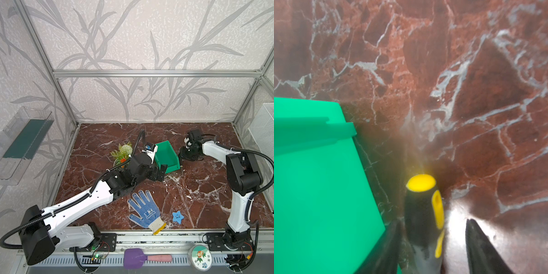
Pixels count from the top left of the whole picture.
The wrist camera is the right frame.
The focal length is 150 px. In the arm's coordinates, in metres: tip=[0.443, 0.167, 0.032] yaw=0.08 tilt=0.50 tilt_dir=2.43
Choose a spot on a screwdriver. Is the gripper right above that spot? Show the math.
Screwdriver: pixel (423, 213)
Going straight down, the gripper lands at: (429, 225)
Offset right in the picture ≈ -0.002 m
Offset up in the picture ≈ 0.009 m
Picture right, in the arm's axes = (cos(yaw), sin(yaw)) = (cos(0.08), sin(0.08)) = (0.997, 0.080)
Picture up, in the arm's axes = (-sin(yaw), cos(yaw)) = (-0.080, 0.997)
Move = offset right × picture right + offset up × picture up = -0.002 × (0.997, 0.080) + 0.009 × (-0.080, 0.997) = (-0.003, 0.009) m
New position = tip + move = (0.443, 0.167) + (-0.003, 0.009) = (0.440, 0.176) m
Distance to move = √((-0.003)² + 0.009²) = 0.009 m
Lined up (within 0.02 m)? 0.009 < 0.02, so yes
